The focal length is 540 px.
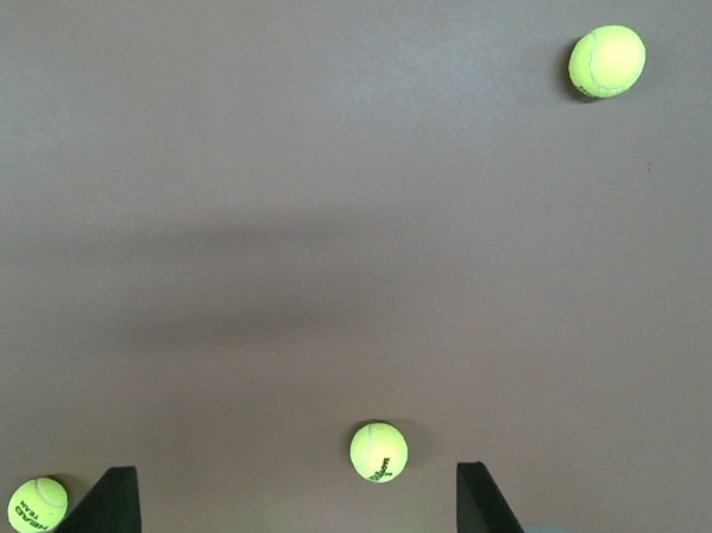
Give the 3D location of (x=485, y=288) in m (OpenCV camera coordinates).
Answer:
(0.146, 0.025, 0.621)

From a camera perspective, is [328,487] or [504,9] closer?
[504,9]

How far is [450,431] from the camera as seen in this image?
0.664 m

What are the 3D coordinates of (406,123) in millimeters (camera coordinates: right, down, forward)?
(54, -152, 581)

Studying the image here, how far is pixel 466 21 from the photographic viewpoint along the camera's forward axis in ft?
1.829

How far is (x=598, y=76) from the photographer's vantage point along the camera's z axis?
1.724ft

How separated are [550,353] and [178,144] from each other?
488 millimetres

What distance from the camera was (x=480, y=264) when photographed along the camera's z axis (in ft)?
2.019

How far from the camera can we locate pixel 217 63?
0.569m

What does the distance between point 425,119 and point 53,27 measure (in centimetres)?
40.7

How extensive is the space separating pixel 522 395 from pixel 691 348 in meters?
0.199

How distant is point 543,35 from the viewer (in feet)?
1.836

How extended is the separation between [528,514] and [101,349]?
1.886 feet

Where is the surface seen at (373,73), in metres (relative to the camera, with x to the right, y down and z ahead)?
(0.018, -0.202, 0.570)

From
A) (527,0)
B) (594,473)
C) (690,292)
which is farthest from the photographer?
(594,473)

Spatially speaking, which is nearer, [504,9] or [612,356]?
[504,9]

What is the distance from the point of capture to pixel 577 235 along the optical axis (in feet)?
1.988

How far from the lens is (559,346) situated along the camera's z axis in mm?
636

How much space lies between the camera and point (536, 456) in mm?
669

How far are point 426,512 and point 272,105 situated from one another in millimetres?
534

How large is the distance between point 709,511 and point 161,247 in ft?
2.450

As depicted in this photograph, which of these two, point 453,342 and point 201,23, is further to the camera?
point 453,342

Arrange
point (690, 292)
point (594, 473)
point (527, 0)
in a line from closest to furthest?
point (527, 0) → point (690, 292) → point (594, 473)
